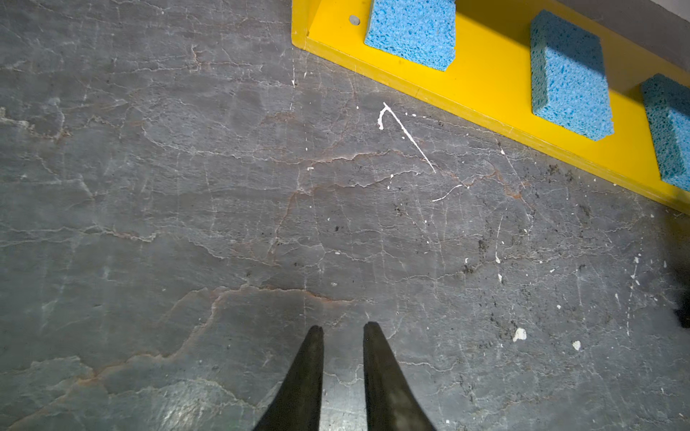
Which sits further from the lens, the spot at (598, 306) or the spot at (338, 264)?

The spot at (598, 306).

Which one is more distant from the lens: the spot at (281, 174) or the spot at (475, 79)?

The spot at (475, 79).

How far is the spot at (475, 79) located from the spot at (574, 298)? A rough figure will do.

About 19 cm.

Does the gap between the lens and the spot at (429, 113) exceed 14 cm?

Yes.

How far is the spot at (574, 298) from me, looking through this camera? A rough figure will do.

About 19 cm.

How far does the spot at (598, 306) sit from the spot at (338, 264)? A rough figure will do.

About 22 cm.

